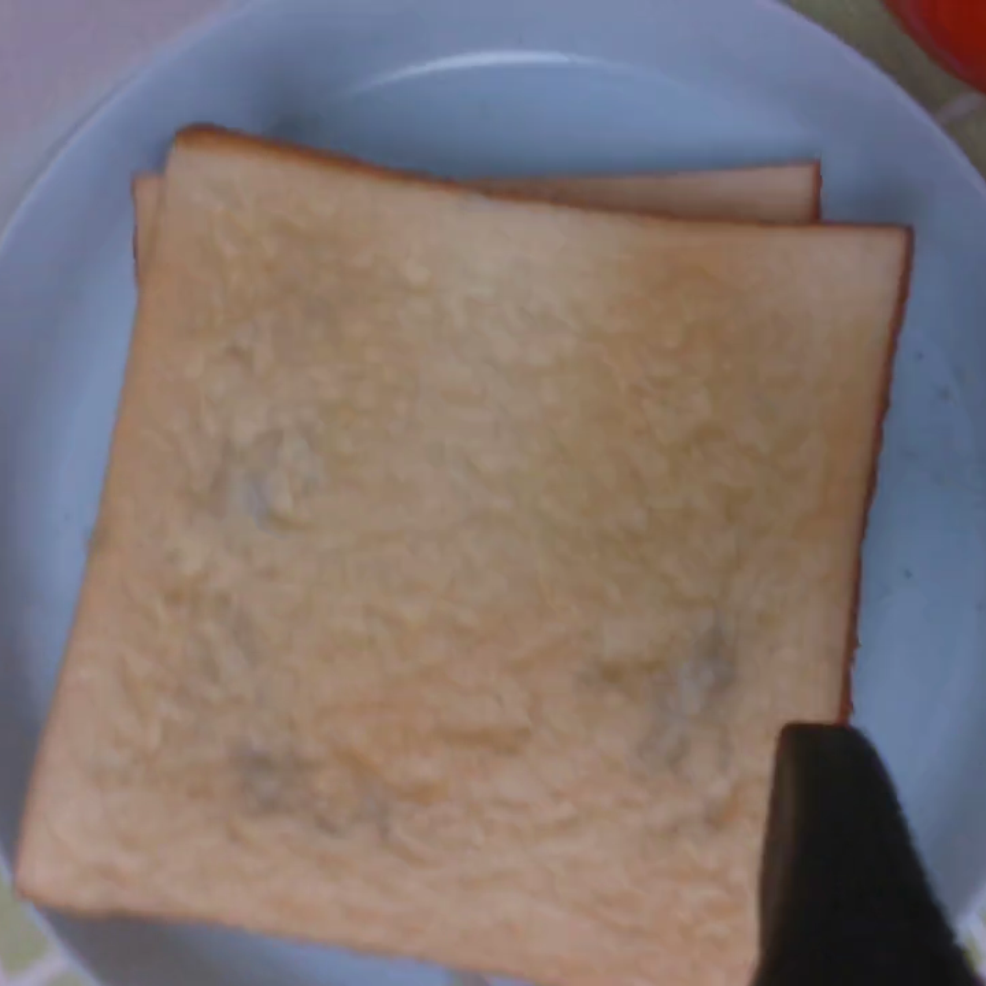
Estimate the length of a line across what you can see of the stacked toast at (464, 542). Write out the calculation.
Real size ≈ 11.5 cm
Edges: (104, 487), (855, 603)
Size in pixels = √((855 - 104)² + (603 - 487)²) = 760 px
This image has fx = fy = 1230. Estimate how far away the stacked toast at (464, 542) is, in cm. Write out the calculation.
Distance = focal length × real size / size in pixels = 1230 × 11.5 / 760 = 18.6 cm
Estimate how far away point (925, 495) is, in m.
0.207
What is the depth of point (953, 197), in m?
0.202
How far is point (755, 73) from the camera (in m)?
0.212
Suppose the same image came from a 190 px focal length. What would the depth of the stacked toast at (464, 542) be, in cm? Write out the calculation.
Distance = focal length × real size / size in pixels = 190 × 11.5 / 760 = 2.9 cm
